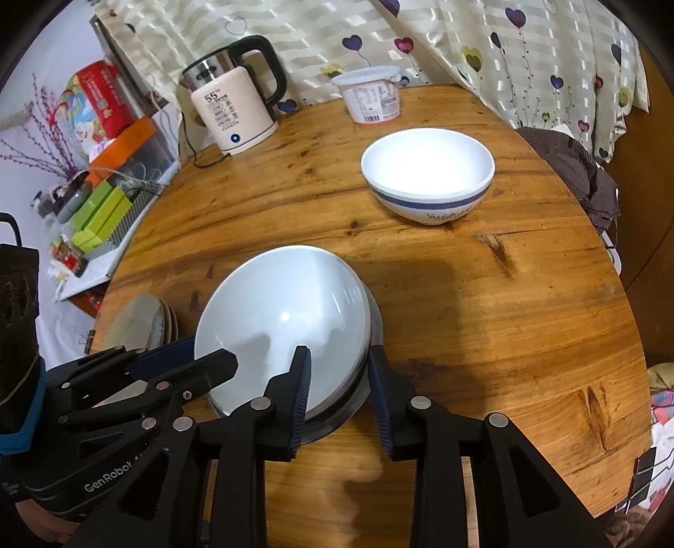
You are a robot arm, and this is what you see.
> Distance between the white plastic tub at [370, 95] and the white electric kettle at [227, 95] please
27.8 cm or so.
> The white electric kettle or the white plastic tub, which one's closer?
Looks like the white plastic tub.
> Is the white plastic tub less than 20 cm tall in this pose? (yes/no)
Yes
